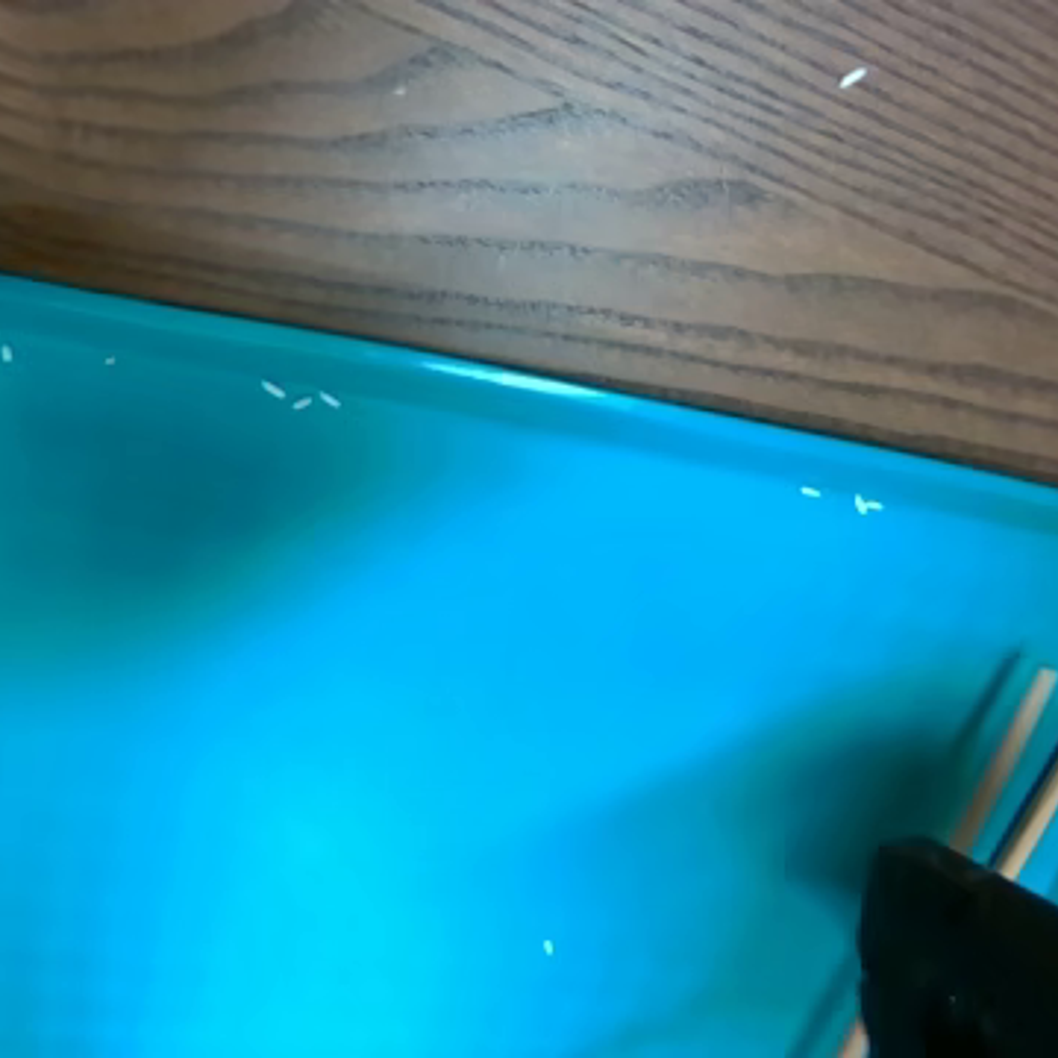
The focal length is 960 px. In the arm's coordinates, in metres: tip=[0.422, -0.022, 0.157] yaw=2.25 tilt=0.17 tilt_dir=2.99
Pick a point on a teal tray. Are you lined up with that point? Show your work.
Teal tray: pixel (418, 700)
Spot straight below the gripper: (331, 452)
Gap right in the picture: about 0.024 m
Gap up in the picture: about -0.074 m
Picture right, in the arm's axes = (cos(yaw), sin(yaw)) = (cos(2.25), sin(2.25)) = (-0.628, 0.778)
Picture up, in the arm's axes = (-sin(yaw), cos(yaw)) = (-0.778, -0.628)
Move = gap right * picture right + gap up * picture up = 0.024 * (-0.628, 0.778) + (-0.074) * (-0.778, -0.628) = (0.042, 0.065) m
New position = tip + move = (0.422, -0.022) + (0.042, 0.065) = (0.464, 0.043) m
Length of the move = sqrt(0.042^2 + 0.065^2) = 0.077 m
Lined up (within 0.02 m)? 0.077 >= 0.02, so no
